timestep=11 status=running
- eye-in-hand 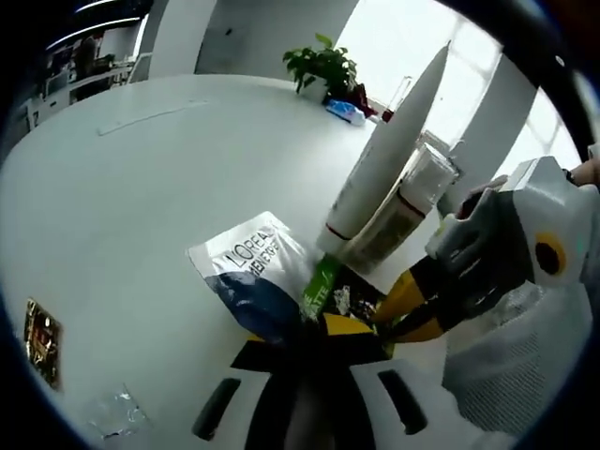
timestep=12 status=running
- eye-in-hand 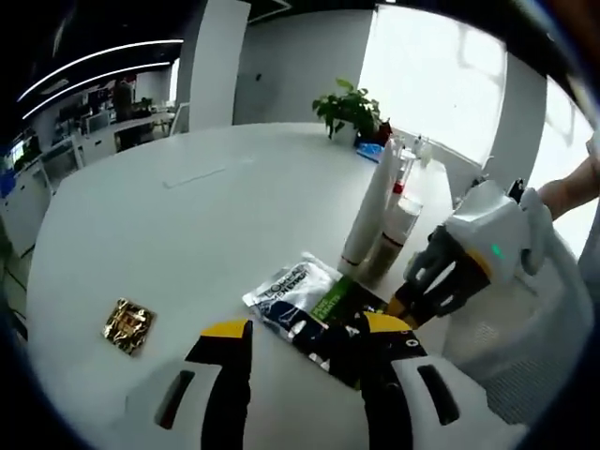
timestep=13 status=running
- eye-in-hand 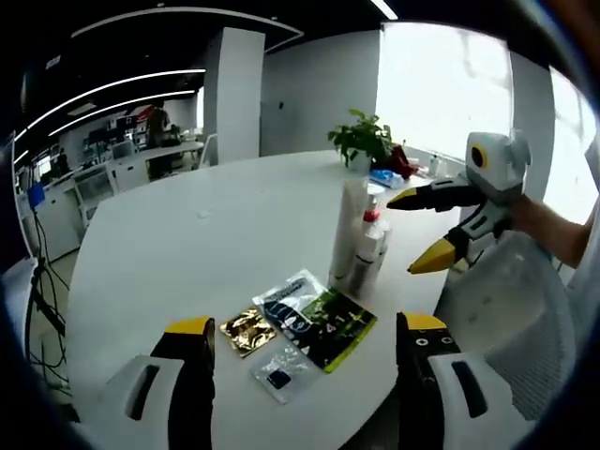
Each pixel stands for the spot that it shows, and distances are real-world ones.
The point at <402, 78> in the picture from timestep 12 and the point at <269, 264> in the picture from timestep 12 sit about 100.7 inches from each other.
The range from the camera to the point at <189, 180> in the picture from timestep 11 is 7.2 inches.
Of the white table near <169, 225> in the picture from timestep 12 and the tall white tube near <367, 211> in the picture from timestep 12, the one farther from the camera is the white table.
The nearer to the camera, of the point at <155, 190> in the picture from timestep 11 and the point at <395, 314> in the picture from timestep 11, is the point at <395, 314> in the picture from timestep 11.
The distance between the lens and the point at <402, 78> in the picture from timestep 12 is 64.8 inches.
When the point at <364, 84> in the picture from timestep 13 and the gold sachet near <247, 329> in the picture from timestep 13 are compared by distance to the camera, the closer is the gold sachet near <247, 329> in the picture from timestep 13.
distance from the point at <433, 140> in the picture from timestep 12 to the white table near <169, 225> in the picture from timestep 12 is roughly 99.1 inches
